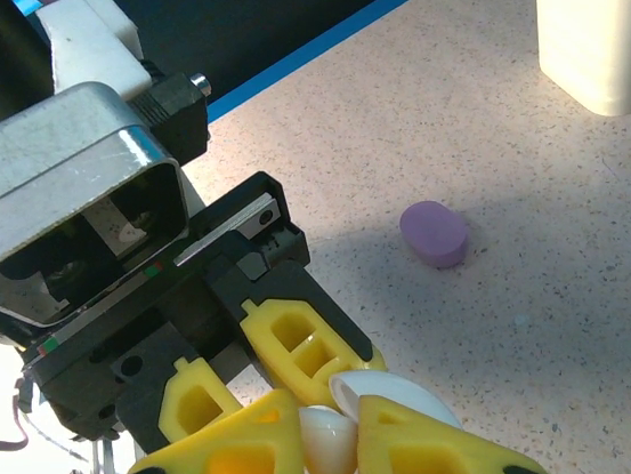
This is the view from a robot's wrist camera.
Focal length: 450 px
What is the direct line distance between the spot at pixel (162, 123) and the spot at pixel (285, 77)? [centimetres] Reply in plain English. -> Somewhere around 55.2 cm.
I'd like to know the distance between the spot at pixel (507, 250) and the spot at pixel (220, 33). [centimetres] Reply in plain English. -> 48.6 cm
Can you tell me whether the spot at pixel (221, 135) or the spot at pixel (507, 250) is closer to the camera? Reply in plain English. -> The spot at pixel (507, 250), it seems.
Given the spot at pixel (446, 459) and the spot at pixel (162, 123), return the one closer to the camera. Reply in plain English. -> The spot at pixel (446, 459) is closest.
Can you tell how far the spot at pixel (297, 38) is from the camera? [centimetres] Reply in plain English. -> Around 66.3 cm.
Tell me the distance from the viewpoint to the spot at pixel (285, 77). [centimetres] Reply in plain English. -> Close to 61.5 cm.
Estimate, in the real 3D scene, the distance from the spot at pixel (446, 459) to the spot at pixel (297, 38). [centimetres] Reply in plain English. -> approx 67.9 cm
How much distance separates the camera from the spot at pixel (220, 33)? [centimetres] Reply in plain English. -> Roughly 61.8 cm from the viewpoint.
